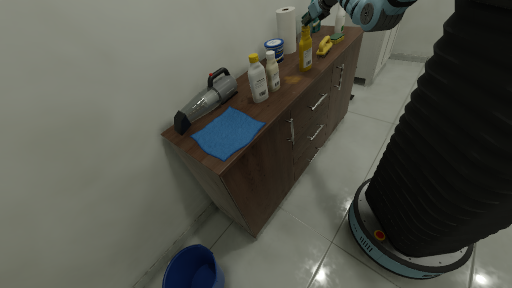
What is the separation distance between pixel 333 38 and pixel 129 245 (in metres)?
1.665

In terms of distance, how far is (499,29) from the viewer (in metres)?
0.372

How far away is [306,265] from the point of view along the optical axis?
1114 millimetres

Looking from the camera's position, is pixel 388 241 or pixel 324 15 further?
pixel 388 241

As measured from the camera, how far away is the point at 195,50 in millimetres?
890

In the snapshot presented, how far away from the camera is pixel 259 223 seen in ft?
3.823

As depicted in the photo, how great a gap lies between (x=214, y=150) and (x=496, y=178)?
0.782 meters

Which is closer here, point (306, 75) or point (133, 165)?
point (133, 165)

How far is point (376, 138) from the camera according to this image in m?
1.636

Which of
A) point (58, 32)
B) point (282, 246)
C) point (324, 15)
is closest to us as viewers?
point (58, 32)

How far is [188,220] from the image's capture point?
51.19 inches

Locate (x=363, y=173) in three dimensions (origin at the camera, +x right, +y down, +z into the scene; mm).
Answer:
(810, 222, 1439)

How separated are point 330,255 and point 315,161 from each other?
69.3 cm

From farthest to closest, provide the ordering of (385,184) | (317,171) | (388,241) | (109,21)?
(317,171), (388,241), (385,184), (109,21)

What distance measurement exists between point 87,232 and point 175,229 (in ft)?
1.609

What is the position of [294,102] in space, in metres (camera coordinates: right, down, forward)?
(0.181, -0.195, 0.897)

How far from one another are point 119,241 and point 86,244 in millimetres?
141

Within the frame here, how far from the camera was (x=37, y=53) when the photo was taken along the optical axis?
1.773 ft

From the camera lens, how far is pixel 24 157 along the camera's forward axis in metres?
0.598

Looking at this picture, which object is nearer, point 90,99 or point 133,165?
point 90,99

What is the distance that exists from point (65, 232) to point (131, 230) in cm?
27.2

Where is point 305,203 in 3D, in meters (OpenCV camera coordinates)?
(0.353, 0.425, 1.365)

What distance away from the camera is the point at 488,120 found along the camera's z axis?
0.420 metres
